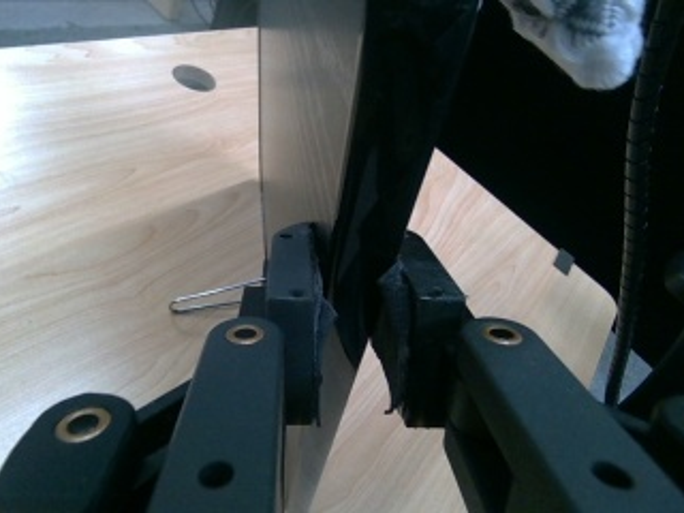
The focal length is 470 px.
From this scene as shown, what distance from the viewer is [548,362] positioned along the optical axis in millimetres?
71

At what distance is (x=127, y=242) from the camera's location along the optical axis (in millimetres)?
333

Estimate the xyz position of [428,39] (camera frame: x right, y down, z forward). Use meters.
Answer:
(0.012, -0.030, 0.066)

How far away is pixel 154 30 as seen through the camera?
179.2 cm

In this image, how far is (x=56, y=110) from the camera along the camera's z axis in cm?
38.4

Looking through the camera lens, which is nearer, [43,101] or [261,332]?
[261,332]

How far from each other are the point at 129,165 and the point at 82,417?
0.370 meters

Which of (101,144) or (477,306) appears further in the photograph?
(477,306)

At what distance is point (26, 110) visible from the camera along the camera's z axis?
369mm

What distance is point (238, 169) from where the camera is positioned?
441mm

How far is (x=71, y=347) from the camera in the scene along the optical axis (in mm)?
268

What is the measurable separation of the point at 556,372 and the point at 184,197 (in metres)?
0.365

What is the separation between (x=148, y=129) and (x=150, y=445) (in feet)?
1.361

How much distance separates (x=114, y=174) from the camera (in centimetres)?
36.8

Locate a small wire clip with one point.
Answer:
[212,296]

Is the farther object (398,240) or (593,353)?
(593,353)

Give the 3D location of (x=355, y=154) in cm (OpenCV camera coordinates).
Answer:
(0.2, -1.7, 7.6)

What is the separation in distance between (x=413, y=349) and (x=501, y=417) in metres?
0.022
